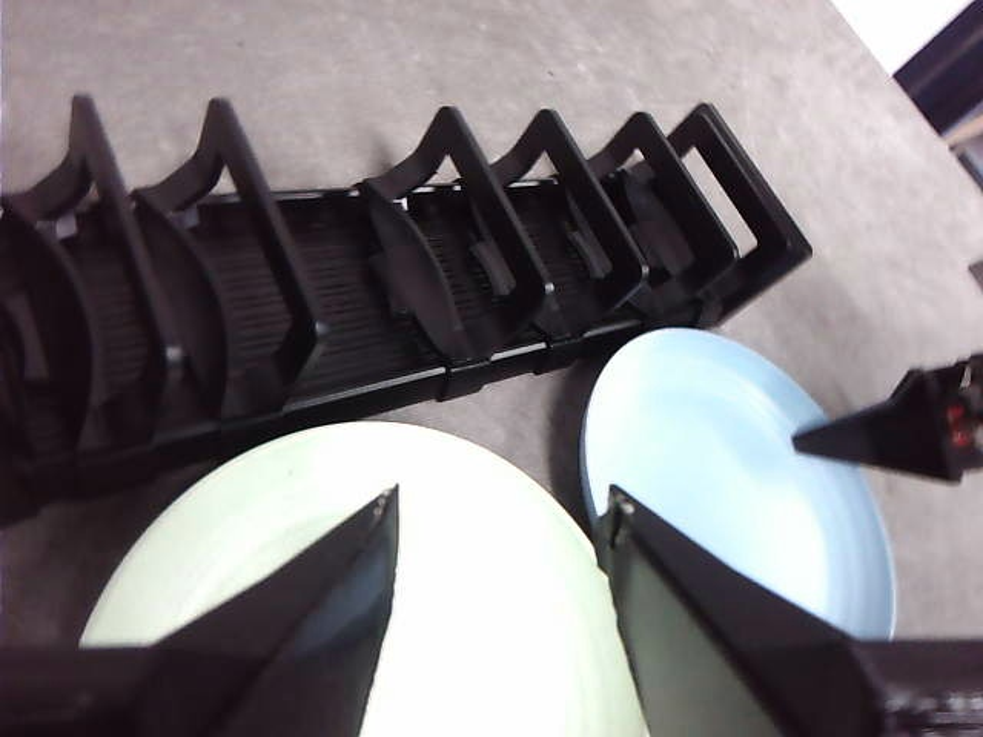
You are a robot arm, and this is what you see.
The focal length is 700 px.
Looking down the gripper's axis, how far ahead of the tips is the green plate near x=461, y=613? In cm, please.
12.8 cm more.
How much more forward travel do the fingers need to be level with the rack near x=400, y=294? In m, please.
That'd be 0.221 m.
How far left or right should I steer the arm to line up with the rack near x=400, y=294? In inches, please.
That's 2.0 in left.
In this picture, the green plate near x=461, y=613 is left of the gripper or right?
Hmm, left.
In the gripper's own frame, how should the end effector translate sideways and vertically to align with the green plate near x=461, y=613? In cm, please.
Move the gripper 1.8 cm left and 12.3 cm down.
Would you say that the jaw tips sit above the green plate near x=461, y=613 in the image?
Yes.
